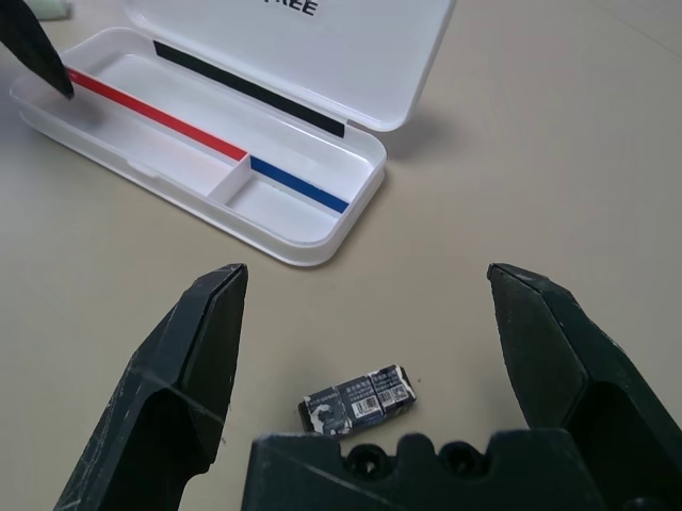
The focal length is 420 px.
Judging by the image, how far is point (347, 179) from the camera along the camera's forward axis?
227 mm

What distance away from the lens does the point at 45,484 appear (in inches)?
5.49

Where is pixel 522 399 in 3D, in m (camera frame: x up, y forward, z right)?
(-0.035, 0.100, 0.045)

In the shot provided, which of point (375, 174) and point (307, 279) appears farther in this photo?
point (375, 174)

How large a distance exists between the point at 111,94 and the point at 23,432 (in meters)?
0.18

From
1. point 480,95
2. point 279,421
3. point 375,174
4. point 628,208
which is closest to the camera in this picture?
point 279,421

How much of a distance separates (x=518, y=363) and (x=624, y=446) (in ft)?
0.11

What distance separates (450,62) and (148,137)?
215 millimetres

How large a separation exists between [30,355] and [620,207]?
0.991 feet

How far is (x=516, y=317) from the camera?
0.350ft

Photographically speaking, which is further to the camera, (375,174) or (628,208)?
(628,208)

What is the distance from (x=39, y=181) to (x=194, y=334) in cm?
17.1

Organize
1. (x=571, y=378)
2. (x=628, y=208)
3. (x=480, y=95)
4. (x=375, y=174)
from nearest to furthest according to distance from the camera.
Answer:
(x=571, y=378)
(x=375, y=174)
(x=628, y=208)
(x=480, y=95)

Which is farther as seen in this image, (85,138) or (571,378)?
(85,138)

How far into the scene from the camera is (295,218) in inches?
8.29

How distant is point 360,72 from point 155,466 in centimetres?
20.1

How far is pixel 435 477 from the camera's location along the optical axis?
0.06 meters

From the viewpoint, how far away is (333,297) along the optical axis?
18.9cm

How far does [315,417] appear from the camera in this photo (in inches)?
5.73

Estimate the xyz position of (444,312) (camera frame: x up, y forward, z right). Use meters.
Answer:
(-0.026, 0.191, 0.050)

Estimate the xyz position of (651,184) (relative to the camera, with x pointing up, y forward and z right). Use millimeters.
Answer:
(43, 254, 194)

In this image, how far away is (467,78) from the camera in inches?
11.61

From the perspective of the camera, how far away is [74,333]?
16.5 cm
